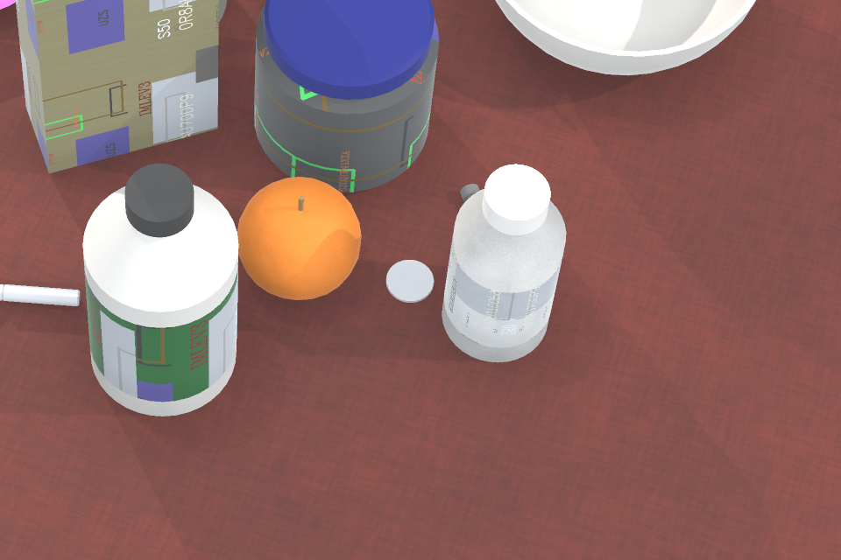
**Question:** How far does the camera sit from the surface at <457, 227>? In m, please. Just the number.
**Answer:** 1.30

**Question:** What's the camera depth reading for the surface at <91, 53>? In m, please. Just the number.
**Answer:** 1.32

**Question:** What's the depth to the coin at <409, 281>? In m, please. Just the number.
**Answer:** 1.38

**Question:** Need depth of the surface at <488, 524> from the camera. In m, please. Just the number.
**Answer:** 1.32

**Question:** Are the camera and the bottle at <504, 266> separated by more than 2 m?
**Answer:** Nope

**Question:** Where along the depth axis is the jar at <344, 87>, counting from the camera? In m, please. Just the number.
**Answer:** 1.32

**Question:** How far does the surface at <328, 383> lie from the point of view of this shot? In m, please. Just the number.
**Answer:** 1.35

